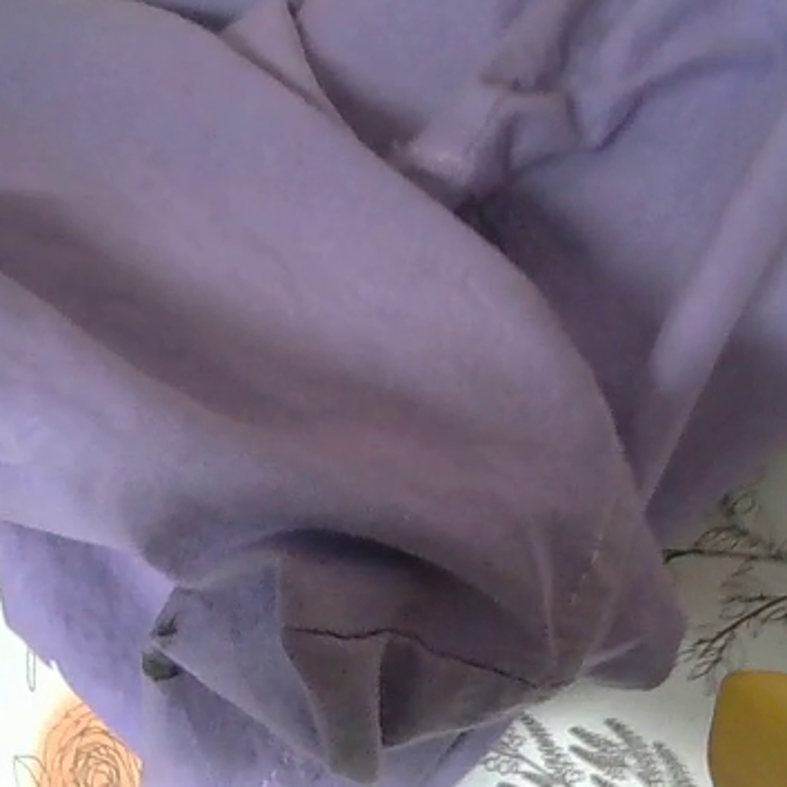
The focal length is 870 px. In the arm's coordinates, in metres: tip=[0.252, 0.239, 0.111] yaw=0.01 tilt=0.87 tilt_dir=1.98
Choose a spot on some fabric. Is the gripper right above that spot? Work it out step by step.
Fabric: at (390, 287)
Where the gripper would land: (427, 713)
Gap right in the picture ≈ -0.004 m
Gap up in the picture ≈ 0.068 m
Picture right, in the arm's axes = (cos(yaw), sin(yaw)) = (cos(0.01), sin(0.01)) = (1.000, 0.010)
Picture up, in the arm's axes = (-sin(yaw), cos(yaw)) = (-0.010, 1.000)
Move = gap right × picture right + gap up × picture up = -0.004 × (1.000, 0.010) + 0.068 × (-0.010, 1.000) = (-0.005, 0.068) m
Target = tip + move = (0.252, 0.239) + (-0.005, 0.068) = (0.247, 0.307) m
Length of the move = √((-0.005)² + 0.068²) = 0.068 m
Lined up (within 0.02 m)? 0.068 ≥ 0.02, so no
